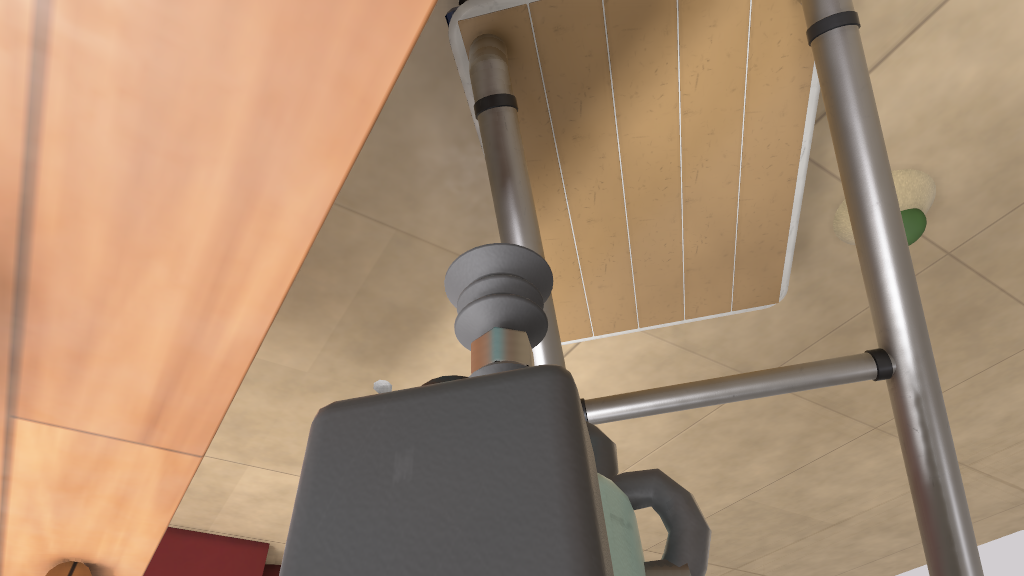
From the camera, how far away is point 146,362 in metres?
0.296

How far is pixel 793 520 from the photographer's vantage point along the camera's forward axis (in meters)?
2.377

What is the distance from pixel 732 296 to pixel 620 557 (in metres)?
1.194

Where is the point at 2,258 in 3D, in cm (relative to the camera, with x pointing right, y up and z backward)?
(-21.0, 1.2, -24.4)

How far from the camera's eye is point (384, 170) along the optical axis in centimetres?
110.3

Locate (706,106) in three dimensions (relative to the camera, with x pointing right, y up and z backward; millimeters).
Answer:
(292, 272, -886)

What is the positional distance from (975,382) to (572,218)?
1.480 meters

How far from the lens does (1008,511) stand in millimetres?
2424

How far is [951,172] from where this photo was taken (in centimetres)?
117.3

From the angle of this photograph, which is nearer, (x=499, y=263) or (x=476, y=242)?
(x=499, y=263)

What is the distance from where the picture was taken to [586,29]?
2.609ft

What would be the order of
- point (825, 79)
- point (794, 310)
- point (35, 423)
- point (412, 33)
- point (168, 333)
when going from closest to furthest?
point (412, 33) < point (168, 333) < point (35, 423) < point (825, 79) < point (794, 310)

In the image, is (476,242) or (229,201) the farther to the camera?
(476,242)

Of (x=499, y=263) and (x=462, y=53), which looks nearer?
(x=499, y=263)

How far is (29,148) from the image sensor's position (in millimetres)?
209

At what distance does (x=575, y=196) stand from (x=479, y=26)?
32.1 cm

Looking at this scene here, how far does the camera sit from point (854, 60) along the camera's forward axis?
2.253 ft

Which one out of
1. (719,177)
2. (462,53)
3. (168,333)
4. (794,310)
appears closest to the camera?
(168,333)

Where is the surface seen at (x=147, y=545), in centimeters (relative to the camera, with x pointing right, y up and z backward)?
(-27.9, -19.7, -45.2)

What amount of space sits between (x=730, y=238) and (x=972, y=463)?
68.92 inches

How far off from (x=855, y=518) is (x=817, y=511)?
0.209 metres

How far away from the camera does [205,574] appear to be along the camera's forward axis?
6.880 feet

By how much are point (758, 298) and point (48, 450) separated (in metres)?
1.152
